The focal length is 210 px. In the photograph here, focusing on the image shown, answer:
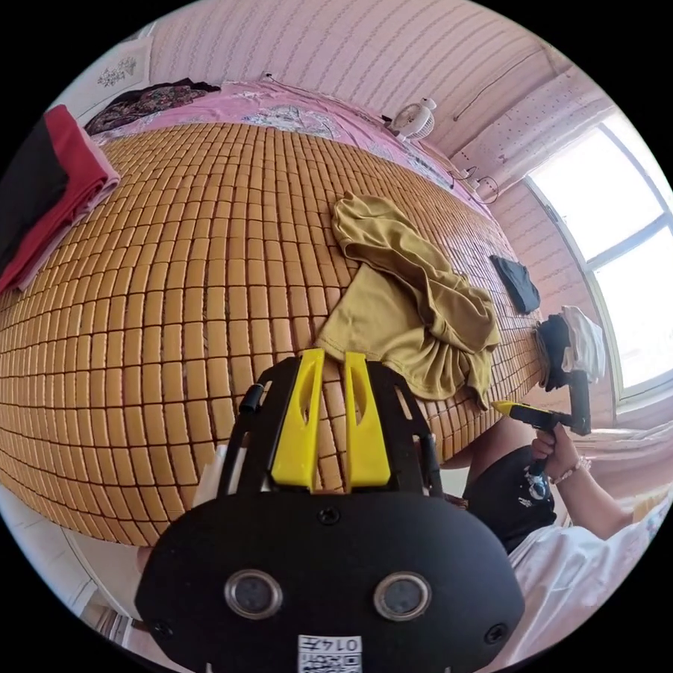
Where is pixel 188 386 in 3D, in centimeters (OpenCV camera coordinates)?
(-13.7, 4.4, 16.2)

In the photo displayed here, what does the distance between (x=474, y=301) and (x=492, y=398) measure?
0.651 feet

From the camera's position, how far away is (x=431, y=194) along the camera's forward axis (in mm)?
572

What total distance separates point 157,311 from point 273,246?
0.516 ft

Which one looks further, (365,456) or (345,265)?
(345,265)

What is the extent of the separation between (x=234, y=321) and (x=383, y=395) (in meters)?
0.173

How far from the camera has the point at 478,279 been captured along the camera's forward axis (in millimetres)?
476

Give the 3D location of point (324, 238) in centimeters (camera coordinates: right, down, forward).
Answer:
(-1.8, -14.5, 29.3)

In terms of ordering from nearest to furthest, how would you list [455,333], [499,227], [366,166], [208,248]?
1. [208,248]
2. [455,333]
3. [366,166]
4. [499,227]

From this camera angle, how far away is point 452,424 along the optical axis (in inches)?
10.74

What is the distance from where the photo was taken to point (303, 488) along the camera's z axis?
5.6 centimetres

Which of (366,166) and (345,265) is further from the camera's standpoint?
(366,166)

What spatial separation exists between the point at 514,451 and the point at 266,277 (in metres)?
0.549

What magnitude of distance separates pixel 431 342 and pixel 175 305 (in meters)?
0.333

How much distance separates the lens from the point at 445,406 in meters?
0.277

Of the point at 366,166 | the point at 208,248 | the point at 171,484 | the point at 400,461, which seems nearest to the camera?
the point at 400,461

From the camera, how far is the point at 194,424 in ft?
0.501

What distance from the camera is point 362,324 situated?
26.3 centimetres

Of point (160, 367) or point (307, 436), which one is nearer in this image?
point (307, 436)

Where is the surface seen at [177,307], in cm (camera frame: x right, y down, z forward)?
(-16.1, -3.2, 17.9)

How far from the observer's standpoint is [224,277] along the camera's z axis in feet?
0.689

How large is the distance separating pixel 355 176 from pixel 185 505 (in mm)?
620

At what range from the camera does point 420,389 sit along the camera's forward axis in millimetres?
267
